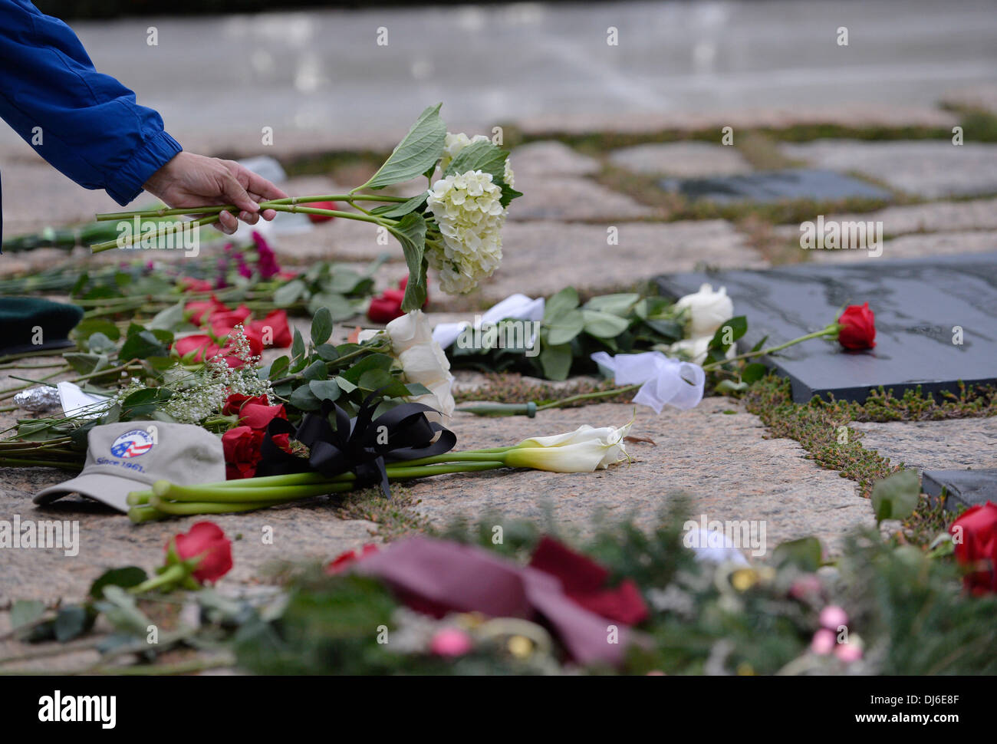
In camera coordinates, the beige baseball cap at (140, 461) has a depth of 171.1 centimetres.
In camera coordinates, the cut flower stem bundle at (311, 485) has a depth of 173.4 centimetres.
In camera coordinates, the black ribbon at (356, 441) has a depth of 174.0 centimetres.
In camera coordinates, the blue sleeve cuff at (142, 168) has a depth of 184.8 centimetres.
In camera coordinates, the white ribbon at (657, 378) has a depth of 202.4 centimetres.
